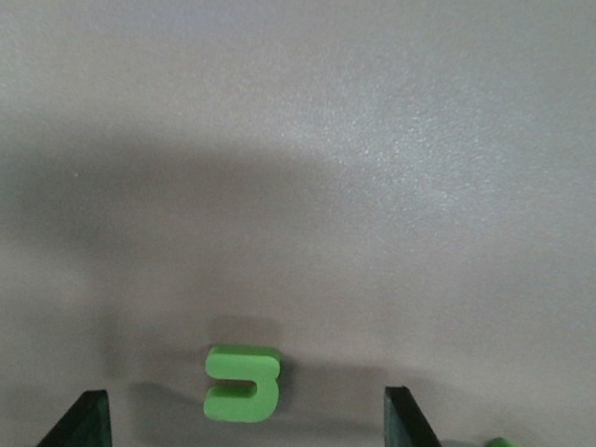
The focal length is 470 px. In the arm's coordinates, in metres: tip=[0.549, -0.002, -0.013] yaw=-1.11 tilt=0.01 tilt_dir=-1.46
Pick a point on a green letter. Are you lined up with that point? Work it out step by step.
Green letter: at (266, 392)
Where the gripper would land: (248, 397)
Error right in the picture ~ 0.006 m
Error up in the picture ~ 0.007 m
Picture right, in the arm's axes = (cos(yaw), sin(yaw)) = (cos(-1.11), sin(-1.11)) = (0.445, -0.896)
Picture up, in the arm's axes = (-sin(yaw), cos(yaw)) = (0.896, 0.445)
Move = error right * picture right + error up * picture up = 0.006 * (0.445, -0.896) + 0.007 * (0.896, 0.445) = (0.009, -0.002) m
Goal = tip + move = (0.549, -0.002) + (0.009, -0.002) = (0.558, -0.004) m
Length of the move = sqrt(0.009**2 + (-0.002)**2) = 0.009 m
Lined up (within 0.02 m)? 0.009 < 0.02, so yes
